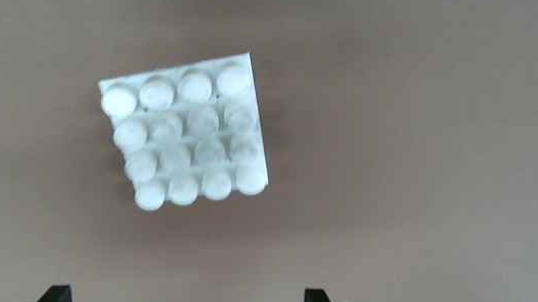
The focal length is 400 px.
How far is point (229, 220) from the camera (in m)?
0.406
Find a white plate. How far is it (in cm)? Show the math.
Position in the image: (185, 133)
Edge pixels: (173, 67), (197, 197)
Apparent size = sqrt((197 - 173)**2 + (197 - 67)**2) = 132 px
Real size ~ 12.1 cm
Distance = focal length * real size / apparent size = 400 * 12.1 / 132 = 36.7 cm
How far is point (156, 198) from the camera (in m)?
0.367
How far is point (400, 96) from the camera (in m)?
0.341
